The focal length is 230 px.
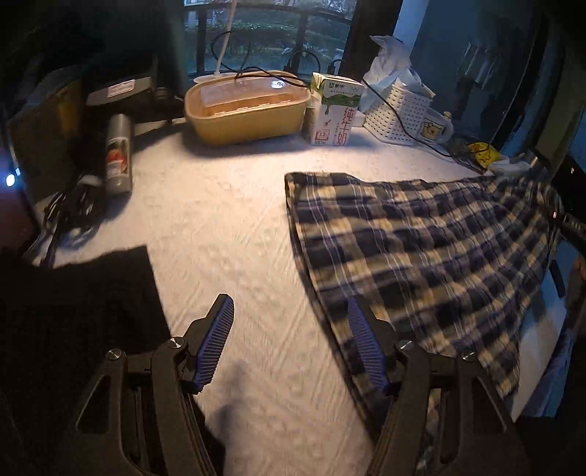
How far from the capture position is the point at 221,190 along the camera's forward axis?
22.0cm

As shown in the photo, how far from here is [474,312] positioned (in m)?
0.162

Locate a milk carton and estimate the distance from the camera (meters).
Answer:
(333, 111), 0.273 meters

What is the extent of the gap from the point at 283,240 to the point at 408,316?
0.126 meters

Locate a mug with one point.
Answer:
[435, 128]

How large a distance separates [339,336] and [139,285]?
149mm

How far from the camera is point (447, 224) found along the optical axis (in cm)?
22.4

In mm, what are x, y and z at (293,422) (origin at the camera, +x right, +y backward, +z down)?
(2, -110, 116)

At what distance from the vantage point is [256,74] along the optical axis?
25.9 cm

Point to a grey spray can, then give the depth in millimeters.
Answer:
(118, 154), 166 millimeters

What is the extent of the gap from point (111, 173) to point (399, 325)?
0.968 ft

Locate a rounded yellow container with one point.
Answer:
(245, 109)

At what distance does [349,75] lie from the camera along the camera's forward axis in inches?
14.92

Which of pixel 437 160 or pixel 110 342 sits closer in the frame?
pixel 110 342

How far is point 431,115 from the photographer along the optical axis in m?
0.340

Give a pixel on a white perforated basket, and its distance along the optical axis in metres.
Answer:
(399, 107), 0.306 metres

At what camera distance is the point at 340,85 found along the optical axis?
0.790 ft

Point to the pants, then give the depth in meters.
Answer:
[421, 256], 0.194 meters

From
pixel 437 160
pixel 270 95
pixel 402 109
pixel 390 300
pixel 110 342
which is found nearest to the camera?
pixel 110 342

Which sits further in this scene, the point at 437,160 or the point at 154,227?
the point at 437,160

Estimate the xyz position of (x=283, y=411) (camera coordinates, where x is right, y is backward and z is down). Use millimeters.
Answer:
(-4, -114, 109)

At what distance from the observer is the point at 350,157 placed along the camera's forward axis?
0.995 ft
